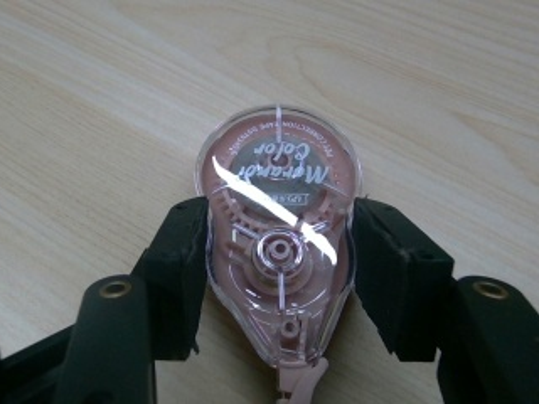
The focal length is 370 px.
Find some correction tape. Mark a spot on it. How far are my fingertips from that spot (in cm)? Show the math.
Where the fingertips would meet: pixel (277, 223), depth ≈ 11.2 cm
Correction tape: pixel (277, 174), depth ≈ 9.4 cm
Forward = object depth - fingertip depth = 9.4 - 11.2 = -1.8 cm
Right of the fingertips ≈ -0.2 cm
Down from the fingertips ≈ -1.4 cm
Total distance = √(forward² + right² + down²) = √((-1.8)² + (-0.2)² + (-1.4)²) = 2.3 cm
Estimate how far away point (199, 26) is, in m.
0.167
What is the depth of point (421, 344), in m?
0.073
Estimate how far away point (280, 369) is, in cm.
7.8
